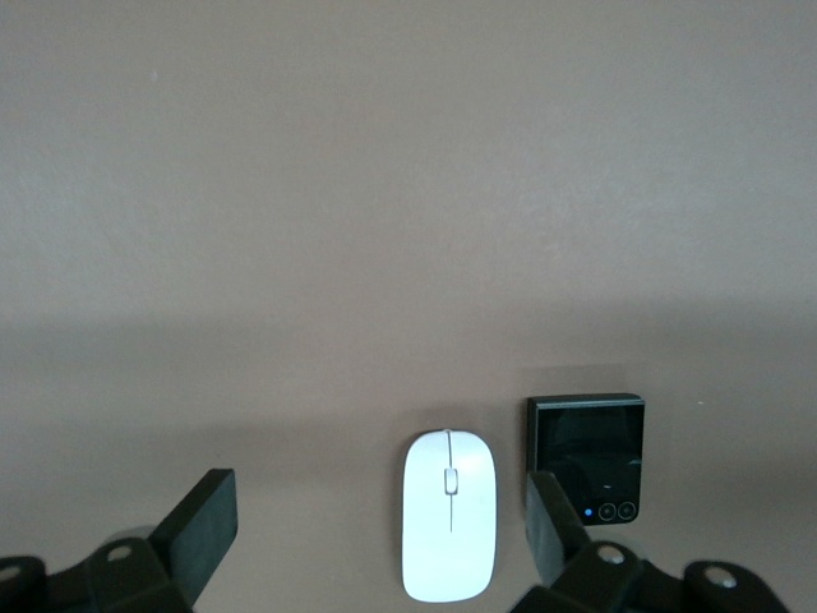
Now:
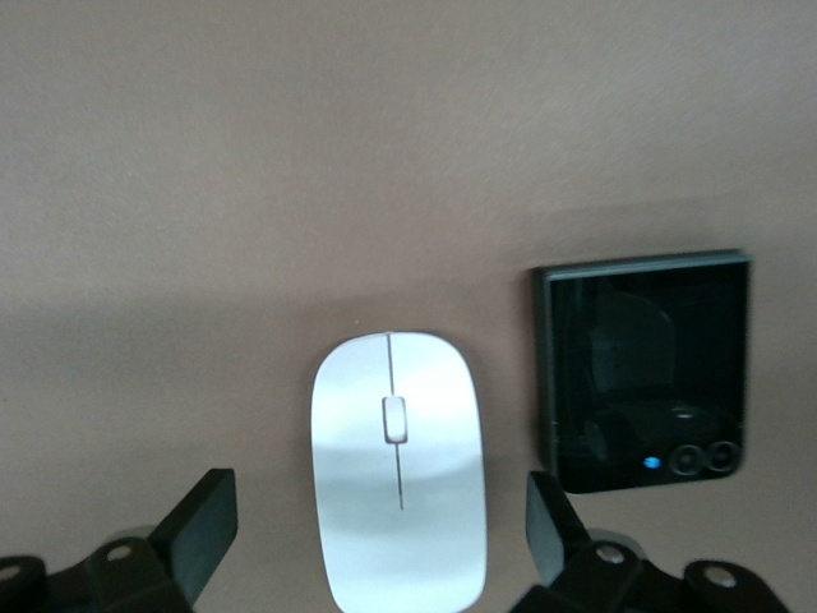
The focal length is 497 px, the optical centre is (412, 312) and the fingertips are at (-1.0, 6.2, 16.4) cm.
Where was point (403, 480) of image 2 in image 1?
[453, 515]
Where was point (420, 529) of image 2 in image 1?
[460, 543]
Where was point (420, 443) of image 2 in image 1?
[464, 495]
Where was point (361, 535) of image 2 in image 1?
[427, 545]
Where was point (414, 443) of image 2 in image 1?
[460, 495]
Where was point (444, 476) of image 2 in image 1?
[475, 515]
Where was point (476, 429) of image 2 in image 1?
[494, 489]
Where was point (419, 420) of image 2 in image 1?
[464, 482]
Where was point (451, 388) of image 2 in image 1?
[481, 465]
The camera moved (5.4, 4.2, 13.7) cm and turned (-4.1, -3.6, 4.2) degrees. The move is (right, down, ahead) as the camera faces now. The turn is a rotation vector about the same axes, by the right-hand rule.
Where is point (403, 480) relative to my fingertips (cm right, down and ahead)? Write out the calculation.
Match in image 1: (453, 515)
Lens distortion: small
With the camera's turn undone = (453, 515) rotated by (4.1, 3.6, -4.2) degrees = (496, 471)
Disparity in x = 496 - 403 = 93 px
Pixels from centre = 496 - 412 = 84 px
Depth = (focal length * move right - pixels from centre * move ahead) / disparity = (497 * 5.4 - 84 * 13.7) / 93 = (2683.8 - 1150.8) / 93 = 1533 / 93 = 16.5 cm
Right of the camera = (x - centre x) * depth / focal length = (403 - 412) * 16.5 / 497 = -0.3 cm
Down from the camera = (y - centre y) * depth / focal length = (480 - 312) * 16.5 / 497 = 5.6 cm
From the fingertips = (right, down, depth) - fingertips = (-0.3, 5.6, 16.5) - (-1.0, 6.2, 16.4) = (0.7, -0.6, 0.1) cm
If I closed now, would that point be between the fingertips? yes
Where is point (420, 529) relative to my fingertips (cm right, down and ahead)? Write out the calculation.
Match in image 1: (460, 543)
Lens distortion: small
With the camera's turn undone = (460, 543) rotated by (4.1, 3.6, -4.2) degrees = (505, 498)
Disparity in x = 505 - 420 = 85 px
Pixels from centre = 505 - 412 = 93 px
Depth = (focal length * move right - pixels from centre * move ahead) / disparity = (497 * 5.4 - 93 * 13.7) / 85 = (2683.8 - 1274.1) / 85 = 1409.7 / 85 = 16.6 cm
Right of the camera = (x - centre x) * depth / focal length = (420 - 412) * 16.6 / 497 = 0.3 cm
Down from the camera = (y - centre y) * depth / focal length = (529 - 312) * 16.6 / 497 = 7.2 cm
From the fingertips = (right, down, depth) - fingertips = (0.3, 7.2, 16.6) - (-1.0, 6.2, 16.4) = (1.3, 1.0, 0.2) cm
If I closed now, would that point be between the fingertips? maybe
